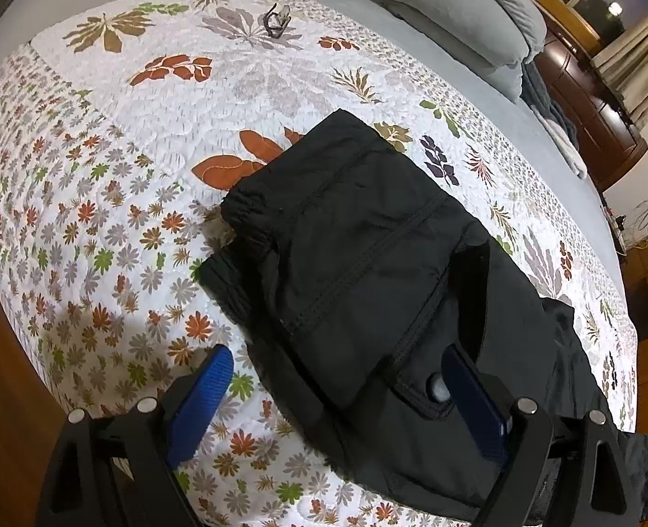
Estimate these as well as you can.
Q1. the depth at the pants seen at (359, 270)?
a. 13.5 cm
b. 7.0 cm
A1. a

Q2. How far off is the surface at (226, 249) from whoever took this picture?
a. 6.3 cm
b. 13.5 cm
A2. b

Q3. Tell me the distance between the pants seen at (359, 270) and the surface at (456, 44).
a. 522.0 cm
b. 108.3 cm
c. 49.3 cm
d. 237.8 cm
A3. b

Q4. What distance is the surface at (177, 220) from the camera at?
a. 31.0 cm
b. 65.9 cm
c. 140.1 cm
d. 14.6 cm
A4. d

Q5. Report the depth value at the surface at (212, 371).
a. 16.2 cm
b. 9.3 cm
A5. b

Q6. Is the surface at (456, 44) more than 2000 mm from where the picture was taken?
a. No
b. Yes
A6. a

